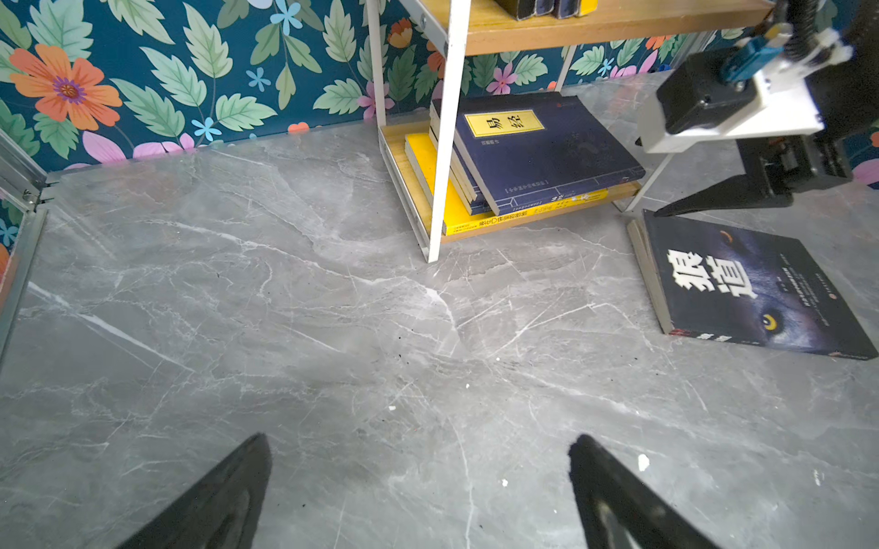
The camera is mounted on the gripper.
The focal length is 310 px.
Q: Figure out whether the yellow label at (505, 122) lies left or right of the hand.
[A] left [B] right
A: [B] right
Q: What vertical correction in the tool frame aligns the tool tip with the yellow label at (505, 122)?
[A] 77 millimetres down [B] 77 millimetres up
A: [B] 77 millimetres up
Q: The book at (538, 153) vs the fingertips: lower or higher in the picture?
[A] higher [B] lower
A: [A] higher
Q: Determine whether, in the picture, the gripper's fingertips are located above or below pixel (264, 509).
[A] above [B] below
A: [A] above
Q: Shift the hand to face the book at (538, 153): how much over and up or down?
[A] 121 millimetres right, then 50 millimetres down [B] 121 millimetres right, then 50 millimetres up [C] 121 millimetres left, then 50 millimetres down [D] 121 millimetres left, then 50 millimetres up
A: [B] 121 millimetres right, then 50 millimetres up
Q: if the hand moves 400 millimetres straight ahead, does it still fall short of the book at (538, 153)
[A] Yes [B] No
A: [B] No
